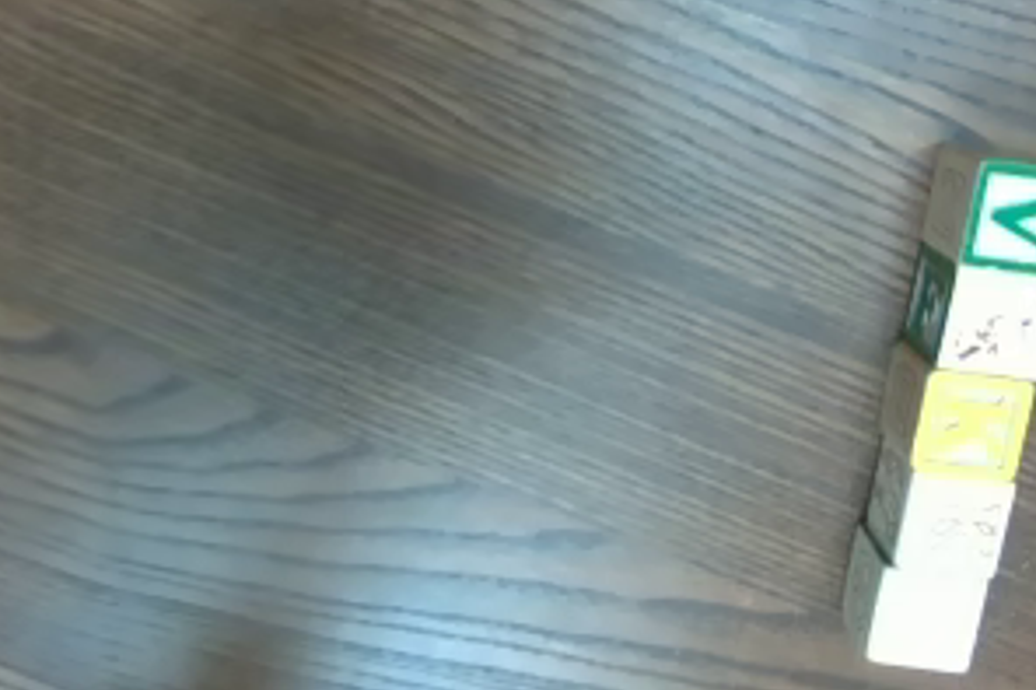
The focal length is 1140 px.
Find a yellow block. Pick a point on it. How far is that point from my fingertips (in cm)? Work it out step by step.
Where the fingertips would meet: pixel (448, 604), depth ≈ 9.5 cm
Yellow block: pixel (957, 415), depth ≈ 31.5 cm
Ahead = object depth - fingertip depth = 31.5 - 9.5 = 22.0 cm
Right of the fingertips ≈ 13.9 cm
Down from the fingertips ≈ 2.6 cm
Distance = √(ahead² + right² + down²) = √(22.0² + 13.9² + 2.6²) = 26.2 cm
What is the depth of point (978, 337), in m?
0.31
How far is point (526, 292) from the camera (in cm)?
34.6
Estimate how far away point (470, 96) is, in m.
0.34
